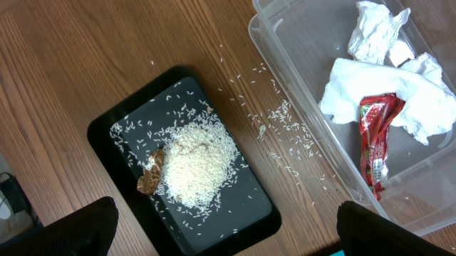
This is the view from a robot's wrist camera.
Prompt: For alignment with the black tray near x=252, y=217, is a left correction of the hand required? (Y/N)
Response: N.

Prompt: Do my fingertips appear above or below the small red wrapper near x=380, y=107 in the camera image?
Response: Below.

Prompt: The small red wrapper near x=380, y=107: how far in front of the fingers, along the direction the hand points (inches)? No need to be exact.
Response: 8 in.

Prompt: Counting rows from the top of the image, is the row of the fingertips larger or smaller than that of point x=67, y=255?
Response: Smaller.

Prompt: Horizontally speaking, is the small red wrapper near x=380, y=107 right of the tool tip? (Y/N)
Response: Y.

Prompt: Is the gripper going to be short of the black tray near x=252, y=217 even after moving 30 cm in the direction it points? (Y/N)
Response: N.

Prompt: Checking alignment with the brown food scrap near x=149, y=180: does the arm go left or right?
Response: Left.

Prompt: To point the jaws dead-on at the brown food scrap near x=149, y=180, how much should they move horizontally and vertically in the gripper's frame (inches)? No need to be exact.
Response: 5 in to the left and 6 in down.

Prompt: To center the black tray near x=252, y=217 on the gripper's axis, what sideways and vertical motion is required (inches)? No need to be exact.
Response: 1 in to the right and 8 in down.

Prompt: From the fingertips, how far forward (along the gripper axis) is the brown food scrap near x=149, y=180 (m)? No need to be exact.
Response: 0.21 m.

